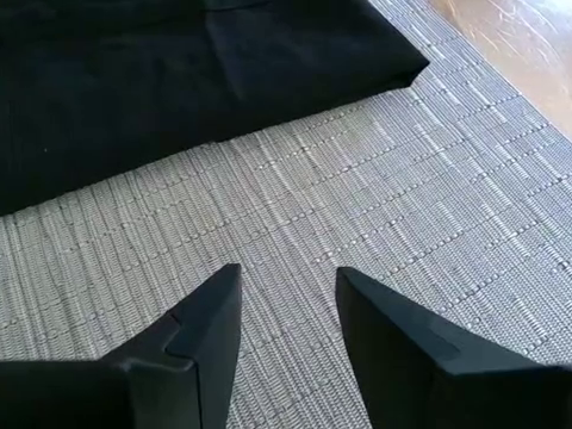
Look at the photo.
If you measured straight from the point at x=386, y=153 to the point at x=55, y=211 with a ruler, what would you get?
About 0.167 m.
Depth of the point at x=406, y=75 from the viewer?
About 0.221 m.
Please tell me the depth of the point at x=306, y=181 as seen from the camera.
About 0.195 m.
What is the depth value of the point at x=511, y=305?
About 0.179 m.
